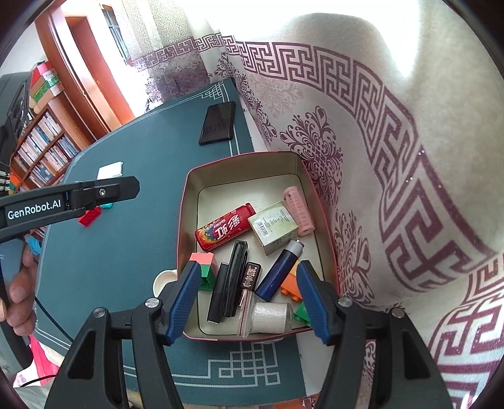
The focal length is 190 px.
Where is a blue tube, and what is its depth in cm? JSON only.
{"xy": [279, 274], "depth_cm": 22.1}
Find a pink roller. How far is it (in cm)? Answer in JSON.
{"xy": [299, 215], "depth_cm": 25.4}
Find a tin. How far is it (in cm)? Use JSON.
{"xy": [186, 201], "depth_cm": 27.0}
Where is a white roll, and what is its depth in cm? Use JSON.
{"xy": [271, 316], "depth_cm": 19.0}
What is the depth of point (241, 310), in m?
0.209
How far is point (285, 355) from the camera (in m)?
0.189
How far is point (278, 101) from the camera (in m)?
0.213
